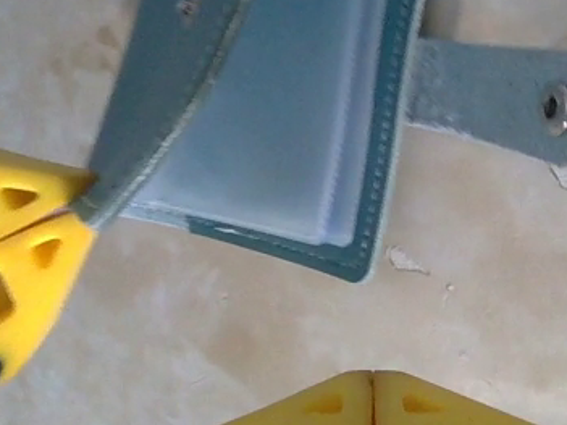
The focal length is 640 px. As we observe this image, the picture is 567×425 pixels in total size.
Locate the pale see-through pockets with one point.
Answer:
(289, 60)

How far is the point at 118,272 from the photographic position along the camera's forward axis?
0.261 m

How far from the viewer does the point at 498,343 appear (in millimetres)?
154

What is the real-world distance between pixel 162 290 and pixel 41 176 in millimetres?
112

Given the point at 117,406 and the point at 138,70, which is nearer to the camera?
the point at 138,70

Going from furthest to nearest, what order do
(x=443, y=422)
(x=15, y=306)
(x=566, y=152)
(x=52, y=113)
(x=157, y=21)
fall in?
(x=52, y=113)
(x=157, y=21)
(x=15, y=306)
(x=566, y=152)
(x=443, y=422)

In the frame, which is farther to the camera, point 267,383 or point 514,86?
point 267,383

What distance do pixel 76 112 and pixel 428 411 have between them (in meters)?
0.218

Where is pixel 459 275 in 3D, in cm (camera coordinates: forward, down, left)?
(15.7, 1.6, -4.4)

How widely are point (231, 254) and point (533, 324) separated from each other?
4.02 inches

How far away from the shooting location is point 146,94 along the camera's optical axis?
0.148 meters

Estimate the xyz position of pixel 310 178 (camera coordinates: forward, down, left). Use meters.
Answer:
(0.162, -0.009, -0.007)

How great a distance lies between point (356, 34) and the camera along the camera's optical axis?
0.150 meters

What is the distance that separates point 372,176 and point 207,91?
4.8 centimetres

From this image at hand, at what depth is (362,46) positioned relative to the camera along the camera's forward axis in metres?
0.150

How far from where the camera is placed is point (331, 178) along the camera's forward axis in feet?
0.522

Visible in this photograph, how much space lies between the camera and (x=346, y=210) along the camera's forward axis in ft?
0.522

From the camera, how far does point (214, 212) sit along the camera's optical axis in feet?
0.591
